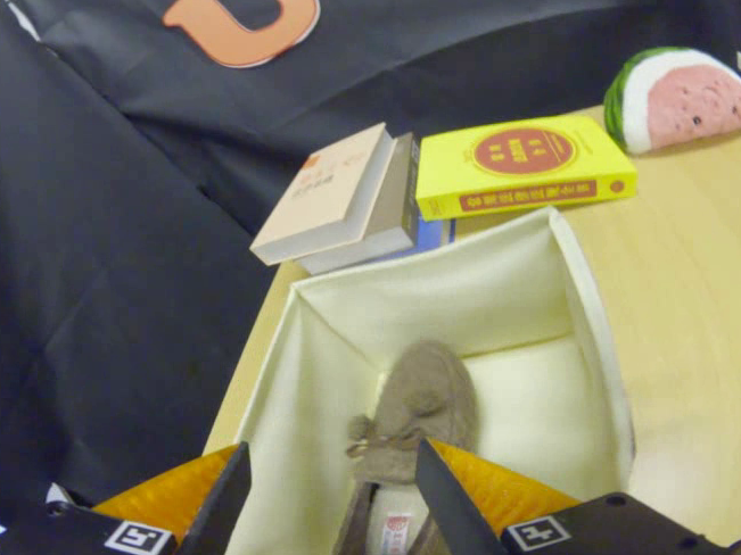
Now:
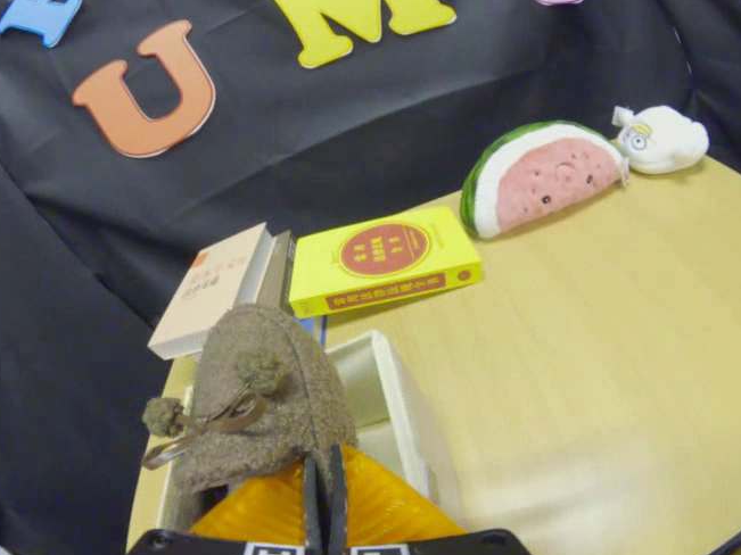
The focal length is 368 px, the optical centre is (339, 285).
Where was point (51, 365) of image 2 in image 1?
[144, 280]
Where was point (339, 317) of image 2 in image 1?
[474, 222]
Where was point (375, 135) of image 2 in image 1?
[499, 45]
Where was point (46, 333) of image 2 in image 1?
[140, 248]
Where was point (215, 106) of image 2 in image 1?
[321, 15]
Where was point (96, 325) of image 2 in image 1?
[196, 239]
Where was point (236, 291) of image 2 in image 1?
[354, 188]
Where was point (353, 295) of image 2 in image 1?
[491, 195]
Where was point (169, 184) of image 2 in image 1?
[275, 92]
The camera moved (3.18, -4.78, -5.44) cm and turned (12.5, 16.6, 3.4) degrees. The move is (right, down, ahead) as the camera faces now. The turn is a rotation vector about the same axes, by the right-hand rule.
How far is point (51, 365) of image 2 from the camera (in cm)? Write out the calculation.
Same point in image 1: (144, 280)
Lens distortion: too large to triangulate
Depth by eye ≈ 65.2 cm
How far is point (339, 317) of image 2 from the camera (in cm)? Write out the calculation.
Same point in image 1: (474, 222)
Lens distortion: too large to triangulate
Depth by eye ≈ 56.5 cm
